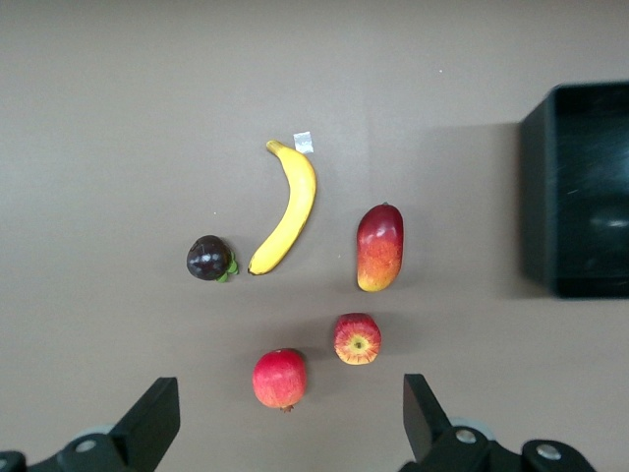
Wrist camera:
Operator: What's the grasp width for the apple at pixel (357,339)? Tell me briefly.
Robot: Approximately 0.063 meters.
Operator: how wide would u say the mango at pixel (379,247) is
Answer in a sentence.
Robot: It measures about 0.059 meters.
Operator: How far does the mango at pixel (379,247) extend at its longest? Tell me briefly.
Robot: Probably 0.115 meters.
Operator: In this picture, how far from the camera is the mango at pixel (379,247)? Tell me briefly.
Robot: Approximately 0.498 meters.
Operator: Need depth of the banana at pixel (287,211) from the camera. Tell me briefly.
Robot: About 0.529 meters from the camera.
